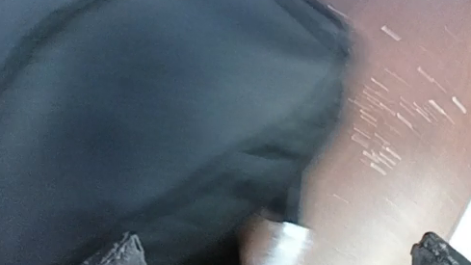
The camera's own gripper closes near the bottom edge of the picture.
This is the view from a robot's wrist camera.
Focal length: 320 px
> hand lined up w/ the bag @ x=152, y=78 to within 5cm? Yes or no?
no
> tcp to the bag @ x=152, y=78 along the approach axis, how far
approx. 8.5cm
